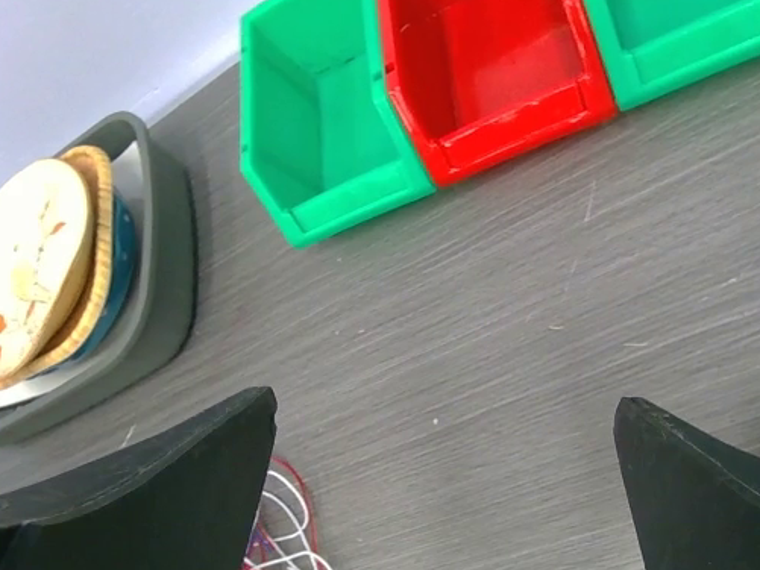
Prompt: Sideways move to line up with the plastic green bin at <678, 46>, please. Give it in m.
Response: It comes to 0.121 m right.

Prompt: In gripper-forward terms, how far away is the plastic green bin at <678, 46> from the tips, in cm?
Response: Looks like 23.7 cm.

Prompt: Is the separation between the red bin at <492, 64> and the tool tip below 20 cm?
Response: No.

